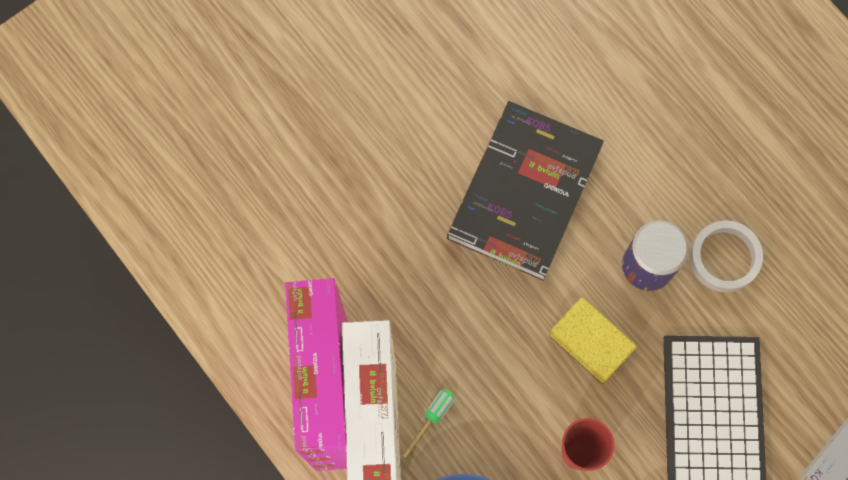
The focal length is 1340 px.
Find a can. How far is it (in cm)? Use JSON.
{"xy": [655, 255], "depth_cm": 176.0}
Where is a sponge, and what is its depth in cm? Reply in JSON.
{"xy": [592, 340], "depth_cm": 180.4}
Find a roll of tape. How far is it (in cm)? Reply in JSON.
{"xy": [734, 230], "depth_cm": 186.4}
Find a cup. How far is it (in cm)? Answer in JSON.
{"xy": [587, 445], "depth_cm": 180.4}
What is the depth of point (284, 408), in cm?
182.2
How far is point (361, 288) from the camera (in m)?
1.863
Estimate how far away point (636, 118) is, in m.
1.924
